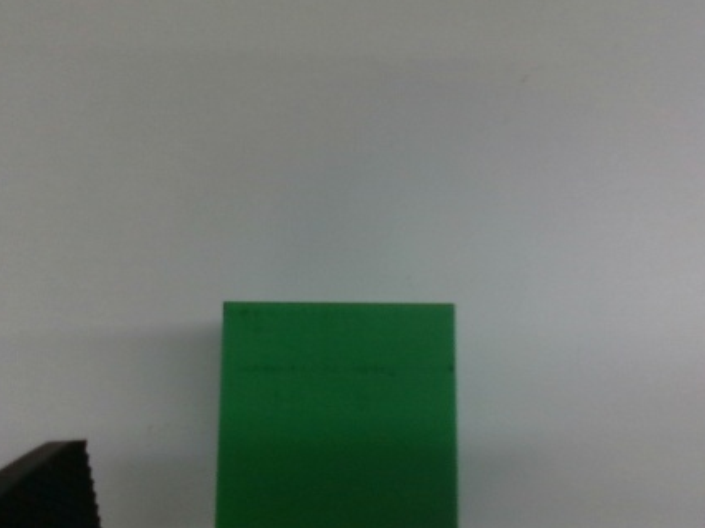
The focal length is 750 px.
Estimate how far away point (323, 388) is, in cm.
14.5
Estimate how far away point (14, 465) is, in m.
0.106
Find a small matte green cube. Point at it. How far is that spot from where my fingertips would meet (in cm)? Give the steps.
Where the fingertips would meet: pixel (414, 497), depth ≈ 11.9 cm
Small matte green cube: pixel (336, 446), depth ≈ 14.3 cm
Forward = object depth - fingertip depth = 14.3 - 11.9 = 2.4 cm
Right of the fingertips ≈ -1.3 cm
Down from the fingertips ≈ -0.3 cm
Distance = √(forward² + right² + down²) = √(2.4² + (-1.3)² + (-0.3)²) = 2.7 cm
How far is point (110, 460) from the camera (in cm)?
18.9
